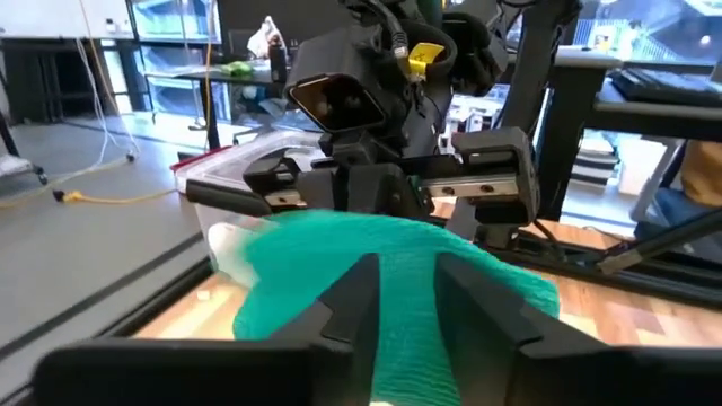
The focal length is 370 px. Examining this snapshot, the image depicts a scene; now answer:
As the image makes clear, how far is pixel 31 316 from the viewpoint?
1629 mm

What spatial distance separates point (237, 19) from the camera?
322.7 centimetres

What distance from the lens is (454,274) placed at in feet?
0.28

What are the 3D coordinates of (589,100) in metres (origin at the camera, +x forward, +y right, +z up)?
(0.760, 0.474, 0.222)

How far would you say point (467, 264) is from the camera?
0.09 m

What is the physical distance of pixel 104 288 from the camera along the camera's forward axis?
1830 mm

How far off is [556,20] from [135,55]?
5191 millimetres

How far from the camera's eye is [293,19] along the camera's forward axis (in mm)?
3036

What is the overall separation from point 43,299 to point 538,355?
2.34 metres

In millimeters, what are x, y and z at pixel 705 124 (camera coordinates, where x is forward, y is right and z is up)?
(681, 644, 154)

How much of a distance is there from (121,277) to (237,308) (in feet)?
6.03

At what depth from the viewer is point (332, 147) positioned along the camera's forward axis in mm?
217

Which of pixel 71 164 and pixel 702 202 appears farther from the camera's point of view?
pixel 71 164

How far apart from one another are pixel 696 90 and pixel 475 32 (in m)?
0.71

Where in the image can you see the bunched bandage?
(403, 302)

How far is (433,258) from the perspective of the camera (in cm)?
10.3

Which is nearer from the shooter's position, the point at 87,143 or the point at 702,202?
the point at 702,202

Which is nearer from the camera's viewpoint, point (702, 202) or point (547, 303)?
point (547, 303)
